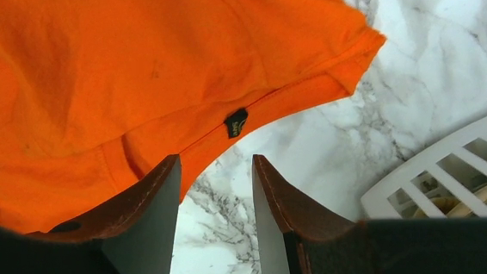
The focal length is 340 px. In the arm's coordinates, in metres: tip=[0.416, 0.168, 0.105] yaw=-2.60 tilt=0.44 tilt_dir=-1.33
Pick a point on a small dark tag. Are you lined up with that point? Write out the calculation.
Small dark tag: pixel (236, 121)
Going straight down, the gripper lands at: (202, 97)
Error right in the image ≈ 0.022 m
Error up in the image ≈ -0.018 m
Image right, in the arm's axes = (cos(yaw), sin(yaw)) = (cos(-2.60), sin(-2.60)) = (-0.857, -0.516)
Image up, in the arm's axes = (-sin(yaw), cos(yaw)) = (0.516, -0.857)
Move = error right × image right + error up × image up = 0.022 × (-0.857, -0.516) + (-0.018) × (0.516, -0.857) = (-0.028, 0.004) m
Target = tip + move = (0.416, 0.168) + (-0.028, 0.004) = (0.388, 0.172) m
Distance to move = √((-0.028)² + 0.004²) = 0.028 m
Lined up (within 0.02 m)? 0.028 ≥ 0.02, so no
